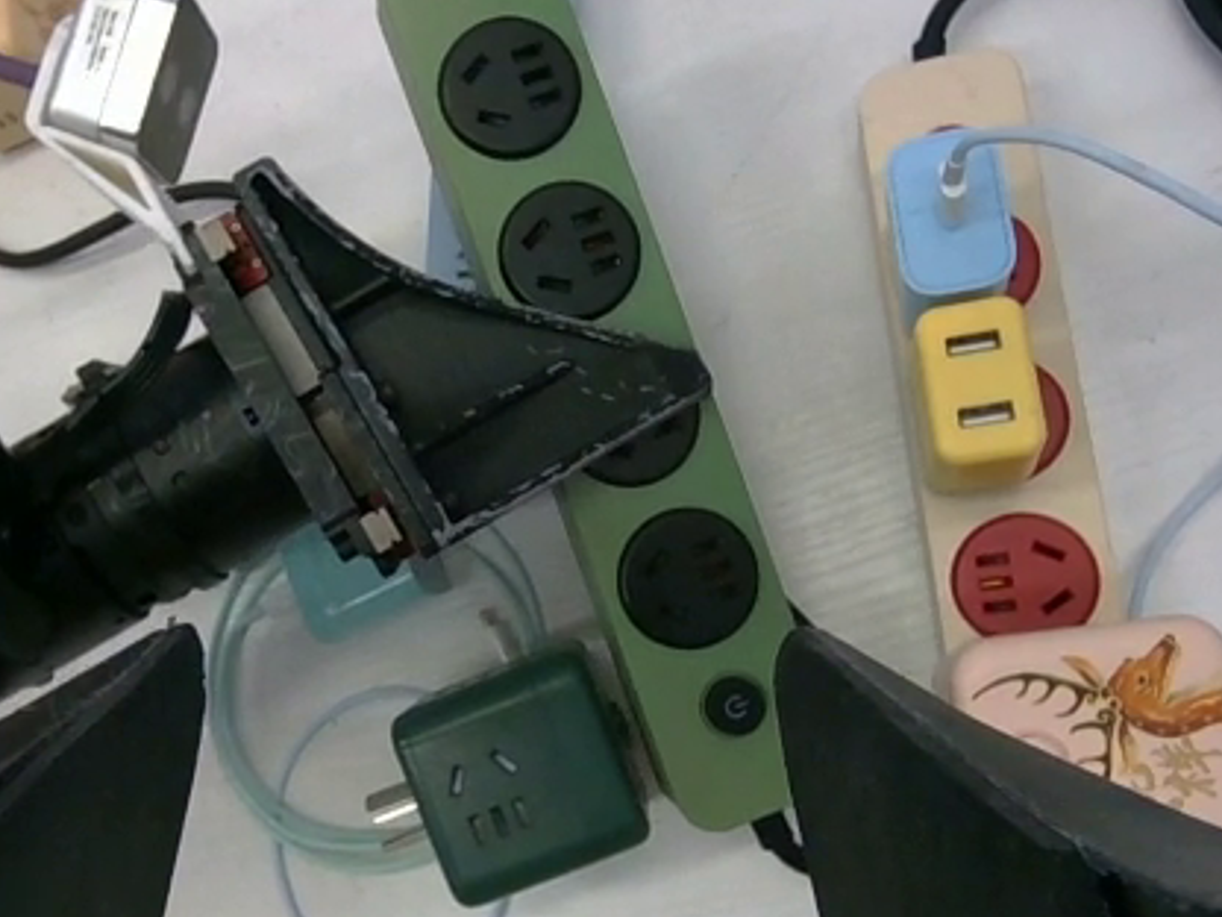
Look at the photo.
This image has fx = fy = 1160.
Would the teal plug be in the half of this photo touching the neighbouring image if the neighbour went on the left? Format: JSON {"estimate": "yes"}
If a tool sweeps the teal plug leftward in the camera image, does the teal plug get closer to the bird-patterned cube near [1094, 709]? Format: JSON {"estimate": "no"}
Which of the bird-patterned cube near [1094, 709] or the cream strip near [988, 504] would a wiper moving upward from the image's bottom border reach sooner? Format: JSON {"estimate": "the bird-patterned cube"}
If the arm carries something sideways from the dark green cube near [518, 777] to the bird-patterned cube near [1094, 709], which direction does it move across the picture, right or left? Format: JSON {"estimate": "right"}
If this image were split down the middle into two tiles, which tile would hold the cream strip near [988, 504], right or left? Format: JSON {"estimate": "right"}
